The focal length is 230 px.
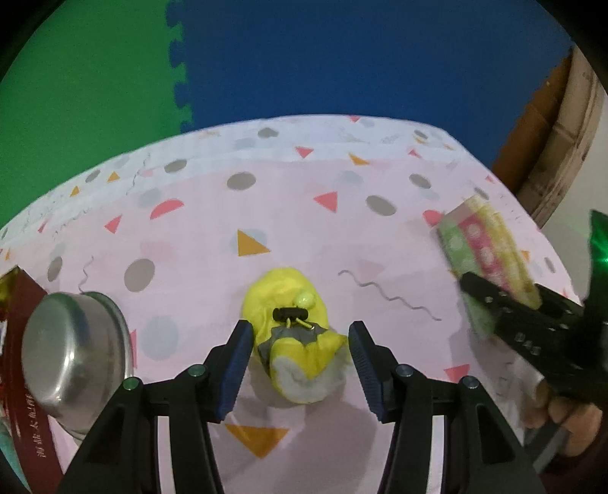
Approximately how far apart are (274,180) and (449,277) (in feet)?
0.650

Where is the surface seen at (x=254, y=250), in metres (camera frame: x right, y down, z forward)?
(-0.036, -0.009, 0.182)

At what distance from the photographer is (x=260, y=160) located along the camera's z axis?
257 mm

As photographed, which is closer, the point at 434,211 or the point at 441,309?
the point at 441,309

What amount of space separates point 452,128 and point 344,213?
0.528m

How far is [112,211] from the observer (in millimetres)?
200

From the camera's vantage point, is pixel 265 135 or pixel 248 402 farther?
pixel 265 135

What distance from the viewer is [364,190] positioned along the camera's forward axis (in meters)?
0.238

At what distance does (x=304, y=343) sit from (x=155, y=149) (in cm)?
34.8

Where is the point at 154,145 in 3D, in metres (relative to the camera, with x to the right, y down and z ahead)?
(-0.228, -0.183, 0.282)

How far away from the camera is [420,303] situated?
0.164 meters

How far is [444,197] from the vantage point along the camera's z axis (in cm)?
25.3

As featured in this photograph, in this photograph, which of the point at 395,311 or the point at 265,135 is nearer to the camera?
the point at 395,311

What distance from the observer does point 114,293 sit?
147mm

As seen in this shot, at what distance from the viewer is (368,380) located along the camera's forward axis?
0.083m

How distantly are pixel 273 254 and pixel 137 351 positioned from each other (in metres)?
0.128

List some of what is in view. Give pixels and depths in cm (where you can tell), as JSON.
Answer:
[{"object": "pink patterned tablecloth", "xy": [265, 205], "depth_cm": 21.3}, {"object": "yellow slipper", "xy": [294, 334], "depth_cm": 11.3}, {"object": "dark red box", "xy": [26, 399]}, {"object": "overturned steel bowl", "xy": [73, 365]}]

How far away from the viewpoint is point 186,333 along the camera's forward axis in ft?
0.454
